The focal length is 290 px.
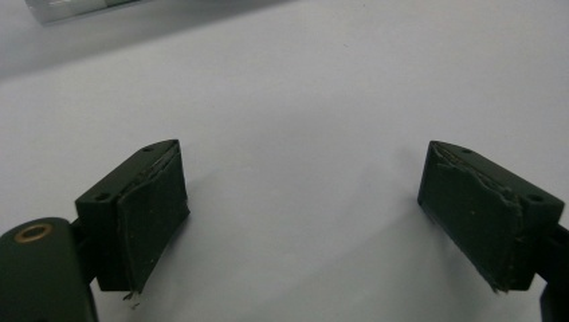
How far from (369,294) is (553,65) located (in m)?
0.158

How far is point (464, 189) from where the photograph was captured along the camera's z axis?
0.070 metres

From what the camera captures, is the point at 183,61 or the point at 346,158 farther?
the point at 183,61

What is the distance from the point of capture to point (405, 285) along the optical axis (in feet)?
0.291

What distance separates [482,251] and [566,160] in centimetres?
8.9

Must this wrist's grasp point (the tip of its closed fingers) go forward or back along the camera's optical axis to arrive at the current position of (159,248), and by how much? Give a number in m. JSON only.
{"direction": "back", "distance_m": 0.031}

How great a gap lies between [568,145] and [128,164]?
166mm

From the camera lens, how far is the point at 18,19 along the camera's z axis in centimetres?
15.9

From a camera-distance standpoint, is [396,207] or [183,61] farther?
[183,61]

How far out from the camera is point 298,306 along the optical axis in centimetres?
8.5

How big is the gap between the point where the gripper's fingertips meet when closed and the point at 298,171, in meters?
0.009

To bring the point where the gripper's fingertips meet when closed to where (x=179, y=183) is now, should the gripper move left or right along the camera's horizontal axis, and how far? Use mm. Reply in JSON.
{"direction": "left", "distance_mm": 37}

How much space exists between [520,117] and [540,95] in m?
0.021

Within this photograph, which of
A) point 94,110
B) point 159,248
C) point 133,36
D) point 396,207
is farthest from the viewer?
point 133,36

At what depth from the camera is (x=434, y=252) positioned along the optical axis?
0.092 m

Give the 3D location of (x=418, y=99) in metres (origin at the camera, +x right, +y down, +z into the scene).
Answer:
(0.061, -0.028, 0.133)

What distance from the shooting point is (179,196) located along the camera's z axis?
0.088m

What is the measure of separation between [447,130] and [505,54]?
0.251ft

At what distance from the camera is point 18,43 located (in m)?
0.148

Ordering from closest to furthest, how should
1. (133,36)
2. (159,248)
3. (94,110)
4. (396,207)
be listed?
1. (159,248)
2. (396,207)
3. (94,110)
4. (133,36)

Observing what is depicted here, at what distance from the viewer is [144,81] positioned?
0.135 metres

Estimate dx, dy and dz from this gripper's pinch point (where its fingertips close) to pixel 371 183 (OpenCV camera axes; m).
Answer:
(0.027, 0.013, 0.001)

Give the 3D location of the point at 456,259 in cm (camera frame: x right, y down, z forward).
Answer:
(5.2, 3.0, 8.7)

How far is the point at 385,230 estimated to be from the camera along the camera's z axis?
0.323 ft

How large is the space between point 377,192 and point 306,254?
0.115ft

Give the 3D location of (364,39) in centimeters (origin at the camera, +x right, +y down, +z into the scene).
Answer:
(4.3, -6.6, 15.8)
